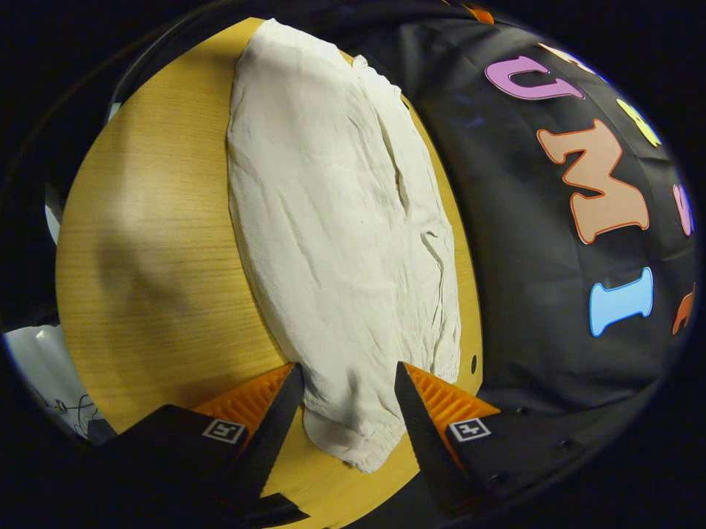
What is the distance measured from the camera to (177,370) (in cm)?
8.4

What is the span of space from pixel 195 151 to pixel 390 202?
0.21m

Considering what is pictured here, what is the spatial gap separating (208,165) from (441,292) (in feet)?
1.14

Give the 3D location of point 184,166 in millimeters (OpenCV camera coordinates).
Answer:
(-101, -69, 105)

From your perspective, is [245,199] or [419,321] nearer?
[245,199]

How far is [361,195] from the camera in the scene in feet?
0.75

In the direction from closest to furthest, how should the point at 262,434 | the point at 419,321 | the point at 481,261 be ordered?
1. the point at 262,434
2. the point at 419,321
3. the point at 481,261

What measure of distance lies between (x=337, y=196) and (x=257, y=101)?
0.413 ft

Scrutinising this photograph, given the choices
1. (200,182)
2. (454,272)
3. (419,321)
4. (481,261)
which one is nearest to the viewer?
(200,182)

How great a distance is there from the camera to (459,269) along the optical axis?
492 millimetres

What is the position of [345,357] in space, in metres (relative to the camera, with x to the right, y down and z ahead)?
(-0.005, 0.078, 0.164)

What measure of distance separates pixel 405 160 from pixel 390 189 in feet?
0.43

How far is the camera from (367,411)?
6.29 inches

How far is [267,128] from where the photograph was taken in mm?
153

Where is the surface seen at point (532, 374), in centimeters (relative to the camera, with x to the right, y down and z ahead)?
(52.5, 35.5, 46.8)

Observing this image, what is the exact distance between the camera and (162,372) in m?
0.08

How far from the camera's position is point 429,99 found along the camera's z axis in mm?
678

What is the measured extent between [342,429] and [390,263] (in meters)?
0.18

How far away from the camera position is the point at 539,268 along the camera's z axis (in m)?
0.49

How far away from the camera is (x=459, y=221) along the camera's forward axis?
23.82 inches

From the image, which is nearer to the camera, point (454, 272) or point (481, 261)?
point (454, 272)

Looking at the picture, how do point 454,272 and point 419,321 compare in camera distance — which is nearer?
point 419,321

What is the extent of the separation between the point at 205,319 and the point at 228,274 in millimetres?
32
